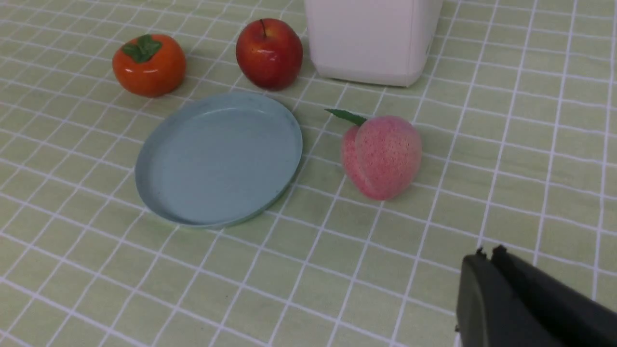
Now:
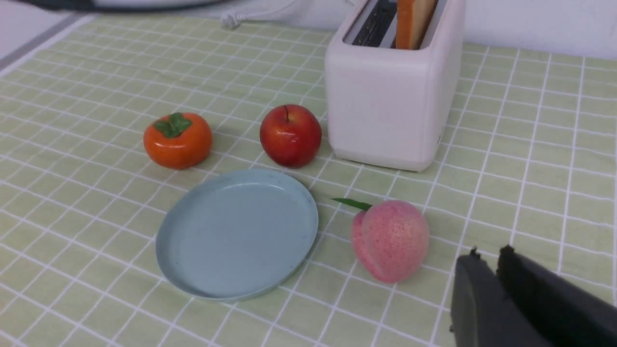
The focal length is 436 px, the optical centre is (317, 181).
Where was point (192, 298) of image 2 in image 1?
[176, 226]
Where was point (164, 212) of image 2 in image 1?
[141, 142]
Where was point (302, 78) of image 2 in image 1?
out of view
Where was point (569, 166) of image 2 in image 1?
[561, 73]
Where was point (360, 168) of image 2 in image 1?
[345, 87]
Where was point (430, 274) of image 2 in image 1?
[419, 191]
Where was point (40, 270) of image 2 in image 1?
[18, 207]
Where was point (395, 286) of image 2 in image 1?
[382, 204]
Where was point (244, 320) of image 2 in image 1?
[231, 245]
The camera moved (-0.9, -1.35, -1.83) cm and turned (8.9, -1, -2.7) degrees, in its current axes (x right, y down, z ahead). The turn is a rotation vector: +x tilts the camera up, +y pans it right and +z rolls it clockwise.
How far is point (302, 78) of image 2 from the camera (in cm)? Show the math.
Same point in image 1: out of view, so can't triangulate
Estimated depth ≈ 73.3 cm
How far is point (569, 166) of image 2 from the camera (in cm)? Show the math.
Same point in image 1: (561, 73)
Lens distortion: small
With the camera's turn undone = (561, 73) rotated by (-8.9, 1, 2.7) degrees = (568, 154)
Shift in y = 154 - 166 = -12 px
Pixels from centre = 154 - 181 = -27 px
Depth = (focal length × move down - pixels from centre × move ahead) / shift = (436 × (-1.35) - (-27) × (-1.83)) / (-12) = (-588.6 - 49.41) / (-12) = -638.01 / (-12) = 53.2 cm
